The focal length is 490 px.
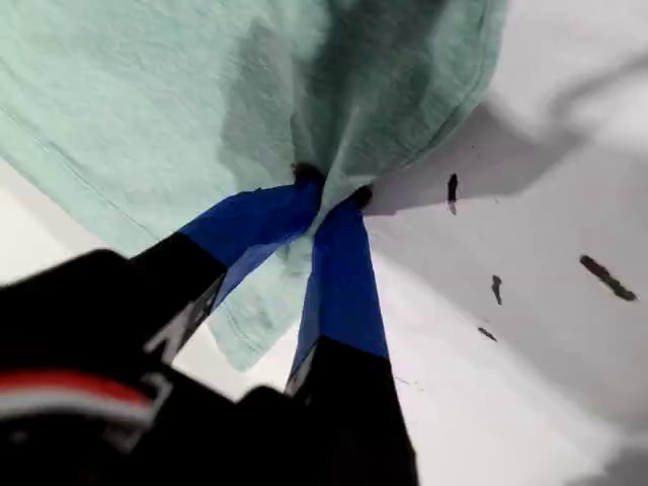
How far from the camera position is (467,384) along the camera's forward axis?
172 millimetres

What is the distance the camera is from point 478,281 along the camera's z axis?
0.15m

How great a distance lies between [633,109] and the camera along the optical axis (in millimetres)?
104

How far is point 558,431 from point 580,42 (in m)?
0.12

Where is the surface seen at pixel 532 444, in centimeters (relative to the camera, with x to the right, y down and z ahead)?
(7.3, 7.0, 17.2)

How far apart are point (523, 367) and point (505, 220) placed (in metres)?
0.05

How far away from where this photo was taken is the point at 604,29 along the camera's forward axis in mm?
99

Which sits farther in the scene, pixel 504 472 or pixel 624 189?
pixel 504 472

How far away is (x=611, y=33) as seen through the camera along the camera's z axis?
0.10 metres

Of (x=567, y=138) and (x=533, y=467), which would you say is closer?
(x=567, y=138)

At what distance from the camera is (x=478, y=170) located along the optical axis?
12.7cm

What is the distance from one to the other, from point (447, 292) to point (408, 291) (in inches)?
0.51

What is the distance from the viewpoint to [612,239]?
121 mm

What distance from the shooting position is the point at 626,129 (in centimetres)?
10.7

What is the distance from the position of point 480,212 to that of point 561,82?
1.49 inches

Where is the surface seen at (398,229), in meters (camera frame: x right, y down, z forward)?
(0.023, -0.004, 0.150)

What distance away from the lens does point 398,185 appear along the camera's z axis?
14.1cm

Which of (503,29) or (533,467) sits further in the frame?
(533,467)

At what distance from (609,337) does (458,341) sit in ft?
0.14

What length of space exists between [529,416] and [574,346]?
37 millimetres

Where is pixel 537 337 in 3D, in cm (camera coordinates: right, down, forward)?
(6.4, 2.8, 14.7)
